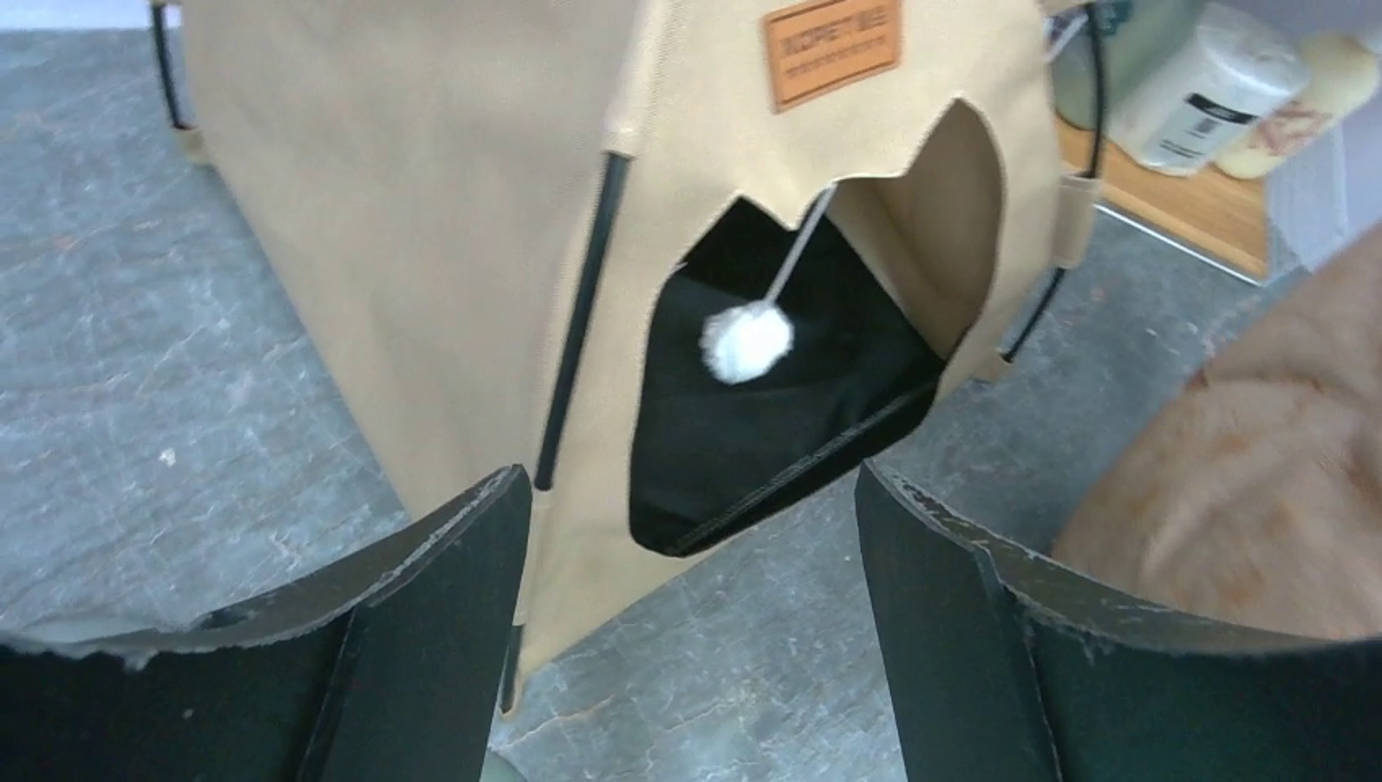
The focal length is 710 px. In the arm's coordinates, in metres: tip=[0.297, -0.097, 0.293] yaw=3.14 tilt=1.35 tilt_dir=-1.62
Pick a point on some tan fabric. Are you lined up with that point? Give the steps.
Tan fabric: pixel (414, 123)
Going straight down, the gripper lands at: (592, 646)
Gap right in the image: about -0.093 m
Gap up in the image: about 0.162 m
Image right, in the arm's axes = (cos(yaw), sin(yaw)) = (cos(3.14), sin(3.14)) = (-1.000, 0.002)
Image up, in the arm's axes = (-sin(yaw), cos(yaw)) = (-0.002, -1.000)
Move = gap right * image right + gap up * image up = -0.093 * (-1.000, 0.002) + 0.162 * (-0.002, -1.000) = (0.093, -0.162) m
Goal = tip + move = (0.297, -0.097) + (0.093, -0.162) = (0.390, -0.259) m
Distance to move = sqrt(0.093^2 + (-0.162)^2) = 0.187 m
Lined up (within 0.02 m)? 0.187 >= 0.02, so no
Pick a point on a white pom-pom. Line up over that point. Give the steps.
White pom-pom: pixel (750, 326)
Going straight down, the gripper lands at: (592, 646)
Gap right in the image: about 0.068 m
Gap up in the image: about 0.155 m
Image right, in the arm's axes = (cos(yaw), sin(yaw)) = (cos(3.14), sin(3.14)) = (-1.000, 0.002)
Image up, in the arm's axes = (-sin(yaw), cos(yaw)) = (-0.002, -1.000)
Move = gap right * image right + gap up * image up = 0.068 * (-1.000, 0.002) + 0.155 * (-0.002, -1.000) = (-0.068, -0.155) m
Goal = tip + move = (0.297, -0.097) + (-0.068, -0.155) = (0.229, -0.252) m
Distance to move = sqrt((-0.068)^2 + (-0.155)^2) = 0.169 m
Lined up before moving (within 0.02 m)? 0.169 >= 0.02, so no
